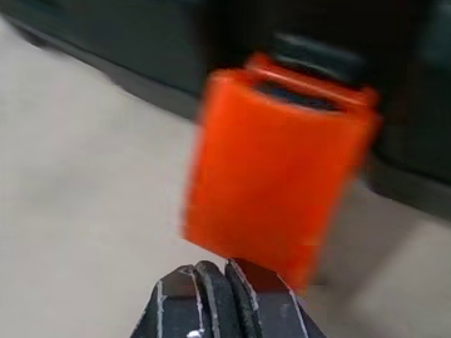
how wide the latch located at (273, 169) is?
2.6 cm
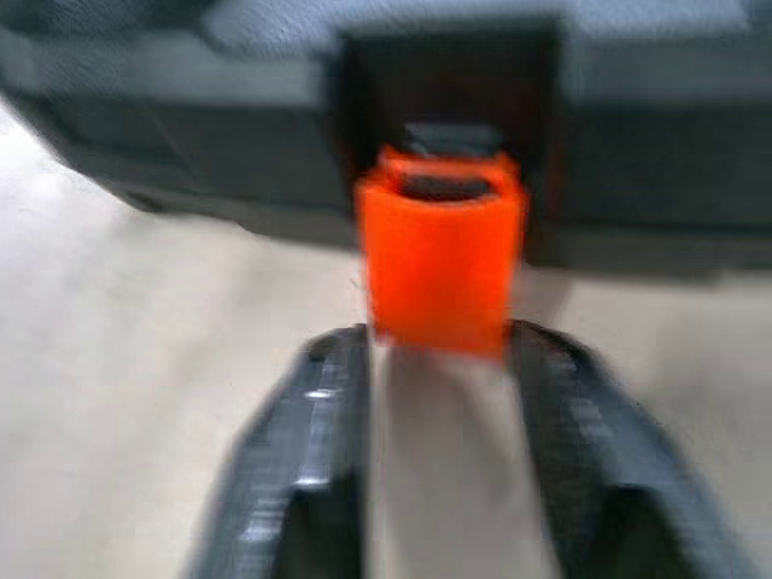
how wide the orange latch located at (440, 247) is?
2.8 cm
